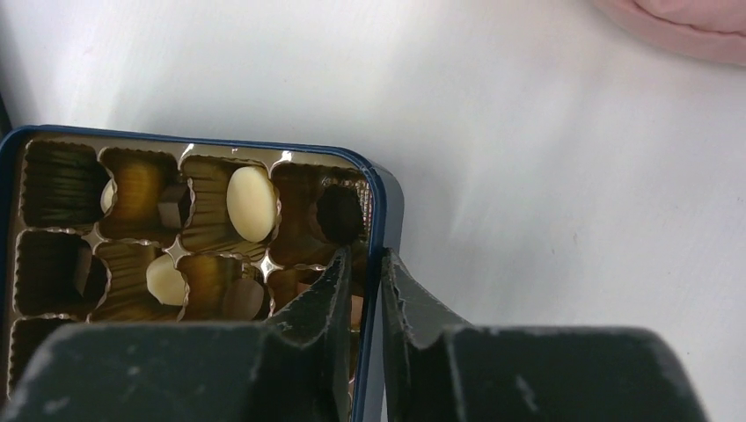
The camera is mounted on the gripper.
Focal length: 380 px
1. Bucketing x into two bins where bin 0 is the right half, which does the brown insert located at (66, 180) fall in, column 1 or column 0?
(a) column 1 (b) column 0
a
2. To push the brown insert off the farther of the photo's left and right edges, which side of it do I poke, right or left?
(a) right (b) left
b
